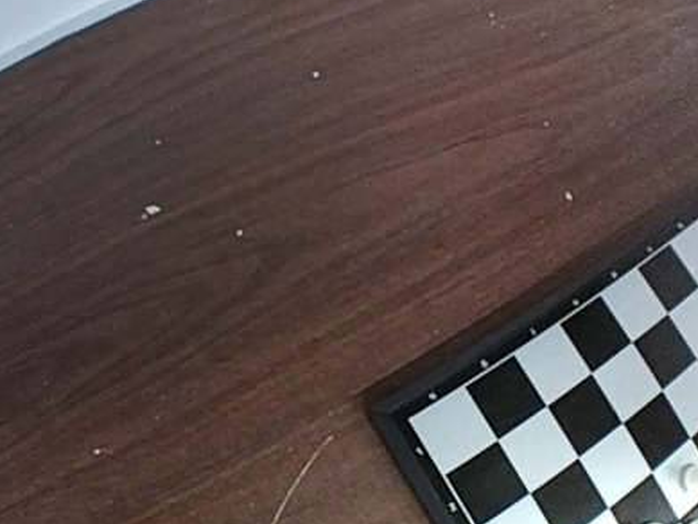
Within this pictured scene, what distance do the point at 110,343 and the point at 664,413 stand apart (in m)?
0.304

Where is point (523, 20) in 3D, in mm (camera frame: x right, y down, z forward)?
(131, -177, 413)

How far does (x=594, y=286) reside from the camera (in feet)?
1.041

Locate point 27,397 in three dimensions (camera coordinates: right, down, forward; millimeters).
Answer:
(-175, 75, 294)

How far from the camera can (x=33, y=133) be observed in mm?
358

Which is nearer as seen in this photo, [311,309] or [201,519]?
[201,519]

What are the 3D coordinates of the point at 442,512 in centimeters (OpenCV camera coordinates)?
(4.6, 11.8, 27.0)

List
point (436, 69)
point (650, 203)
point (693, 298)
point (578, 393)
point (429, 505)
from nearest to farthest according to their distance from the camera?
1. point (429, 505)
2. point (578, 393)
3. point (693, 298)
4. point (650, 203)
5. point (436, 69)

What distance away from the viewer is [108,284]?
12.64 inches

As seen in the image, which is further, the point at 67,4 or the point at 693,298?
the point at 67,4

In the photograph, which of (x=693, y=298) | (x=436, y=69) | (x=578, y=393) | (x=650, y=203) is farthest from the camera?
(x=436, y=69)

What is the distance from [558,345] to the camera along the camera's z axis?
0.997 ft

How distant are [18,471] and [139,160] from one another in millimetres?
197

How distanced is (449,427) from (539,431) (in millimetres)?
47

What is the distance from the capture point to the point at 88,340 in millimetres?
308

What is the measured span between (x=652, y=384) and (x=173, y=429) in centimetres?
25.6

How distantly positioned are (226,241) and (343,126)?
4.05 inches

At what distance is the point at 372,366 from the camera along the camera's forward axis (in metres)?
0.312

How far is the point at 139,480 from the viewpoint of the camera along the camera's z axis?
0.282 meters

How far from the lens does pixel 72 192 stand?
0.342 metres

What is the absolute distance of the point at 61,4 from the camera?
393mm

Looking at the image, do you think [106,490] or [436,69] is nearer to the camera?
[106,490]

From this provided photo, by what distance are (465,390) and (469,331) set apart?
0.129 feet
